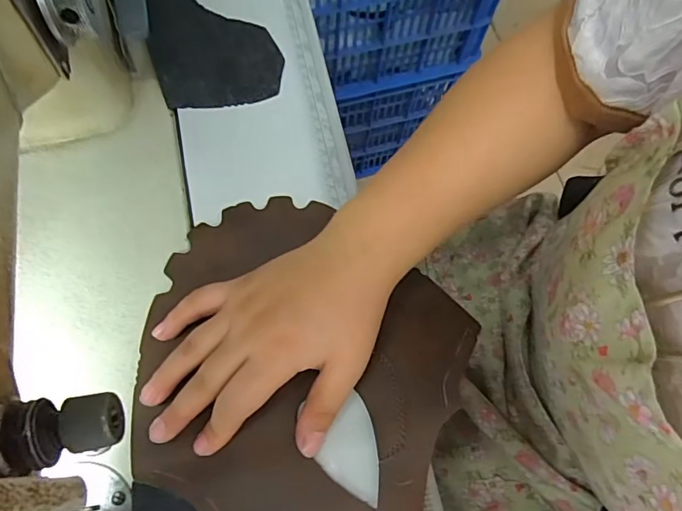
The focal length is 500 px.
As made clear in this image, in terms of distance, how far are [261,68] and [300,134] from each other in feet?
0.19

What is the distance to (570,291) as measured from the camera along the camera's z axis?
27.1 cm

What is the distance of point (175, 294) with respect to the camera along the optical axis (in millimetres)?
320

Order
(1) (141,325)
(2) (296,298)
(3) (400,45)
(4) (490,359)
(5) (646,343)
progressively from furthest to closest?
(3) (400,45) → (4) (490,359) → (1) (141,325) → (2) (296,298) → (5) (646,343)

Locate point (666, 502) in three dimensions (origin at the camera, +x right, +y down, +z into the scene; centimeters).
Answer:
(15.1, 11.5, 22.5)

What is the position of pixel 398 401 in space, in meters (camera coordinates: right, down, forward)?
(0.035, 0.090, 0.296)

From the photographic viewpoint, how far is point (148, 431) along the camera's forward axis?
27.9cm

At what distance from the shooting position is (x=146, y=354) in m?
0.30

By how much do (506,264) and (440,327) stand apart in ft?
0.61

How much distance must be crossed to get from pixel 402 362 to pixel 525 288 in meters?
0.18

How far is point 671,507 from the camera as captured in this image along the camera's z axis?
22.2 centimetres

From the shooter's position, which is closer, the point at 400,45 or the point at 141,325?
the point at 141,325

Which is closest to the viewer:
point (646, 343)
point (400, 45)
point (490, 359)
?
point (646, 343)

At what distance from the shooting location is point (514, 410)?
0.45 meters

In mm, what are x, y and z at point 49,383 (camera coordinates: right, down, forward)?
(-179, 80, 295)

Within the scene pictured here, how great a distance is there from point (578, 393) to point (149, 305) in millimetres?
271

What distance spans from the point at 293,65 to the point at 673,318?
31.1 cm

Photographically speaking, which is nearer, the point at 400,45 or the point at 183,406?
the point at 183,406

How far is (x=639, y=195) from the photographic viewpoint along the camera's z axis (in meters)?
0.23

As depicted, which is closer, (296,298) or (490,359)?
(296,298)

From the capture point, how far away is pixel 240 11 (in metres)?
0.41

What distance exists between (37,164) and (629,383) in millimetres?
388

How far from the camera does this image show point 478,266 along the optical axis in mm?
490
